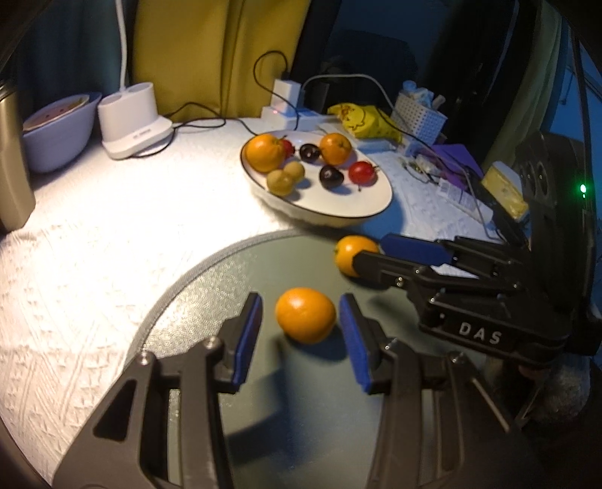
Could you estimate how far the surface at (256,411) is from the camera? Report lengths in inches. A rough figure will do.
4 inches, roughly.
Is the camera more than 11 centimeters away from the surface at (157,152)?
yes
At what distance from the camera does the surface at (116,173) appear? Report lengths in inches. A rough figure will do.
Approximately 8 inches.
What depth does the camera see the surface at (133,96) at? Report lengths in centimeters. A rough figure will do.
It's 20 centimeters away.
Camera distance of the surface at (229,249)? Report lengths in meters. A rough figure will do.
0.18 meters or so.
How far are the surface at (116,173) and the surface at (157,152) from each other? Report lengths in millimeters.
approx 64 millimeters
